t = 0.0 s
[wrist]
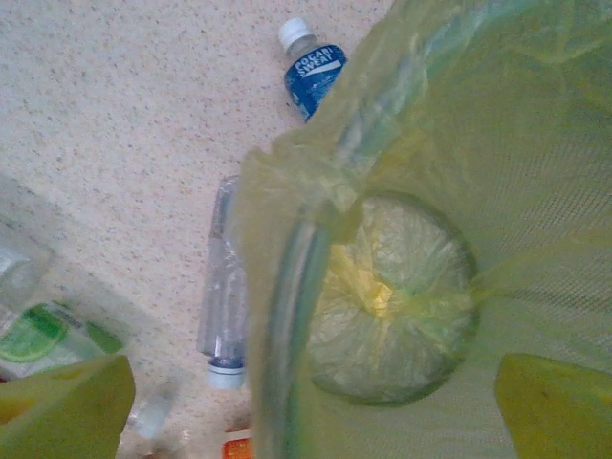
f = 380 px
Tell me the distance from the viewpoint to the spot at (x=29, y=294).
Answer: The camera is 0.319 m from the spot at (x=29, y=294).
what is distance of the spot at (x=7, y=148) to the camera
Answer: 0.337 m or so.
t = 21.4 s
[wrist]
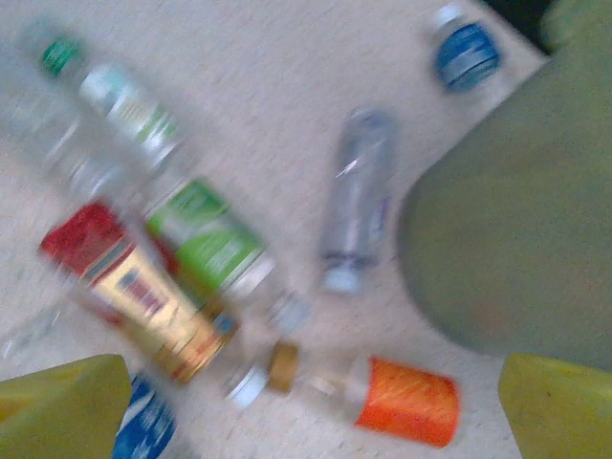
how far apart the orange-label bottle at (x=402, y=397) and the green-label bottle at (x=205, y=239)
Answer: Roughly 0.188 m in a straight line.
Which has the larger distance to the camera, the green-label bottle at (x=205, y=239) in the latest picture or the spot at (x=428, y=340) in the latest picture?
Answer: The spot at (x=428, y=340) in the latest picture.
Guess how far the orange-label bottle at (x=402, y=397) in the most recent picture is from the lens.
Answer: The orange-label bottle at (x=402, y=397) in the most recent picture sits about 0.279 m away.
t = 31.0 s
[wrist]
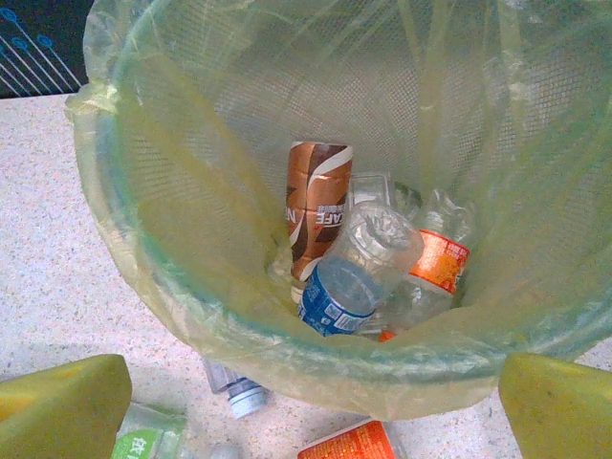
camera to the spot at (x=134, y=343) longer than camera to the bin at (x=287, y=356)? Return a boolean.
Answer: true
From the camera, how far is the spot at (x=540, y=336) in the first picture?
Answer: It's about 0.305 m away.
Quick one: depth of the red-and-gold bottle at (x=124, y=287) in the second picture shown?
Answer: 0.245 m or so.
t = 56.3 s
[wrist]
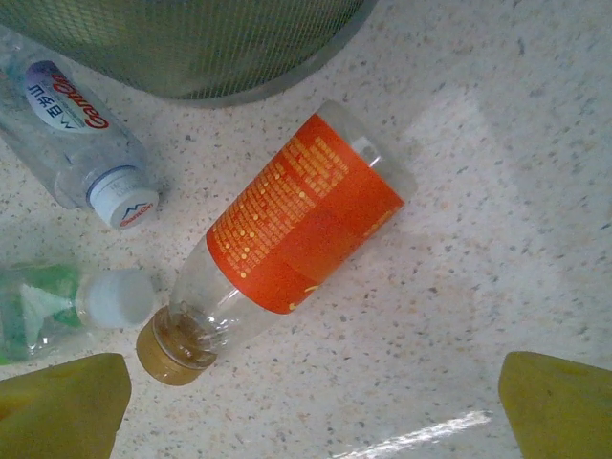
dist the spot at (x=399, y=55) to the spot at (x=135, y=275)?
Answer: It's about 0.189 m.
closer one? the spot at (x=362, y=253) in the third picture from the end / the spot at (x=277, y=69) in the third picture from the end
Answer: The spot at (x=362, y=253) in the third picture from the end.
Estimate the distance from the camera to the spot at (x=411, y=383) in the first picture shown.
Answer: Roughly 0.383 m from the viewpoint.
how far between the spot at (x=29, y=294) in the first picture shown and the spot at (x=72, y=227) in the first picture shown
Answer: The distance is about 0.066 m.
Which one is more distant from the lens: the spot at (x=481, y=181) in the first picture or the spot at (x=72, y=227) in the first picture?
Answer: The spot at (x=72, y=227) in the first picture is the farther one.
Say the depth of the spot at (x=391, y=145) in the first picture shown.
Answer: Around 0.096 m.
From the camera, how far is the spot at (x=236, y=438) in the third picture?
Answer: Around 0.358 m.
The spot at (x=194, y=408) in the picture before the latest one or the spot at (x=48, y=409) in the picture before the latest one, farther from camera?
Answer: My answer is the spot at (x=194, y=408) in the picture before the latest one.
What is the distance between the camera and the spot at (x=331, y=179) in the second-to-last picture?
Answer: It's about 0.338 m away.
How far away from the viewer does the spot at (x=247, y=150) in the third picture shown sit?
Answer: 0.311 m.
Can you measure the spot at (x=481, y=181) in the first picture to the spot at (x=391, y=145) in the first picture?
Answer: That's roughly 0.223 m.
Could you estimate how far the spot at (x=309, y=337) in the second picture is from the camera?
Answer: 0.334 m or so.
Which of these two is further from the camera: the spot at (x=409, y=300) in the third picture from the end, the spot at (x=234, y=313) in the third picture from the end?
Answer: Probably the spot at (x=409, y=300) in the third picture from the end.
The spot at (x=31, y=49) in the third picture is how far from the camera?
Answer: Maybe 0.517 m.
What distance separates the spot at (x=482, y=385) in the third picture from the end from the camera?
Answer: It's roughly 0.363 m from the lens.
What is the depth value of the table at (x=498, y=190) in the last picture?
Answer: Estimated at 0.189 m.
